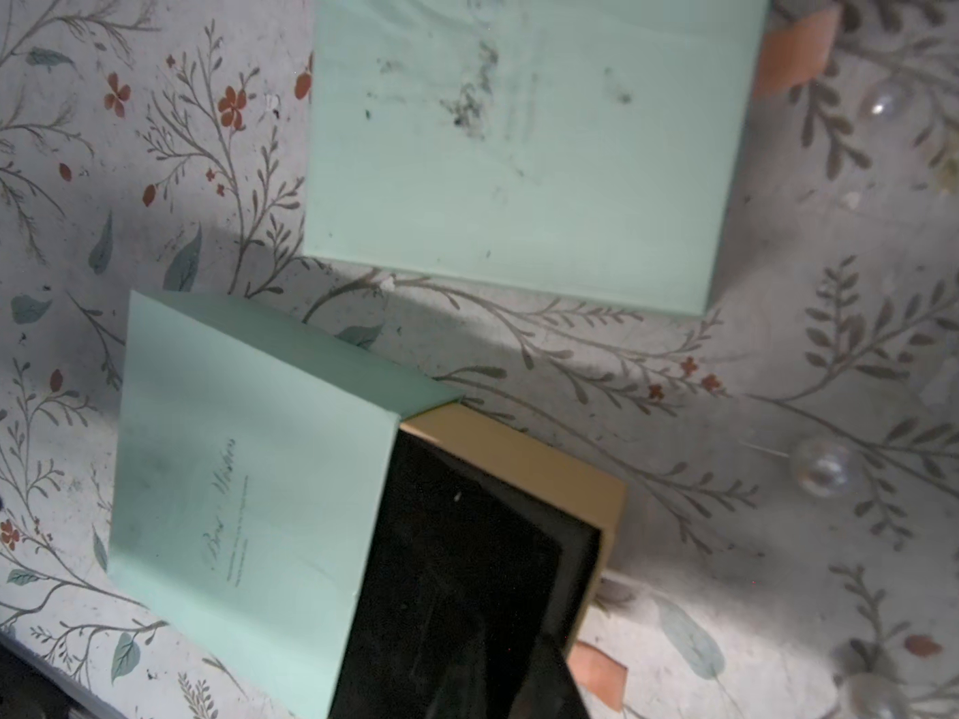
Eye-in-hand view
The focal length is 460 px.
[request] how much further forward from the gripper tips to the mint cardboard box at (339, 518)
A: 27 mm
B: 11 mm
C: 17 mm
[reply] A: 27 mm
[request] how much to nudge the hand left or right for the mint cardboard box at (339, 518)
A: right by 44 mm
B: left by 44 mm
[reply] B: left by 44 mm
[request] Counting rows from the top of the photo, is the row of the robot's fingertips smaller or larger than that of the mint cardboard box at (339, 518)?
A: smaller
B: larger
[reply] B: larger
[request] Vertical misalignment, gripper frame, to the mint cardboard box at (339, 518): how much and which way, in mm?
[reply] Up by 13 mm
